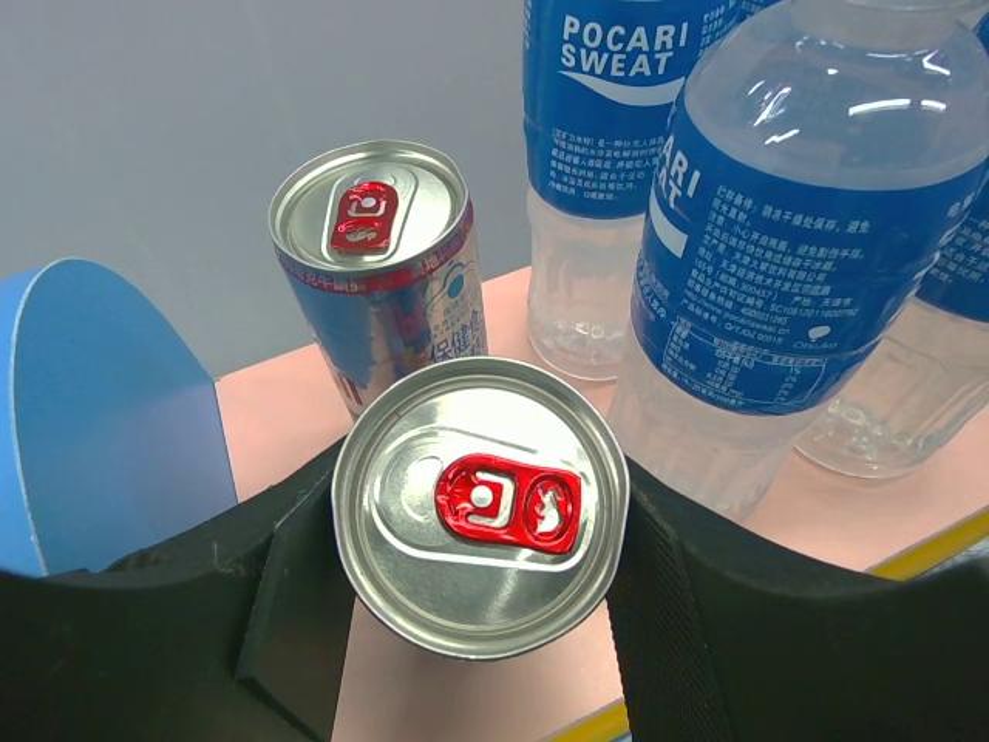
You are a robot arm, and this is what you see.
Q: quick check: the plastic bottle located at <921, 385> left or right of the tool tip
Tell me briefly.
A: Right.
Q: Would the plastic bottle located at <921, 385> remain out ahead of the end effector after it moves 3.1 inches forward?
A: nope
Q: Is the can located at <482, 475> or the Pocari Sweat bottle located at <825, 147> nearer my end effector? Tell me briefly.
A: I'd say the can.
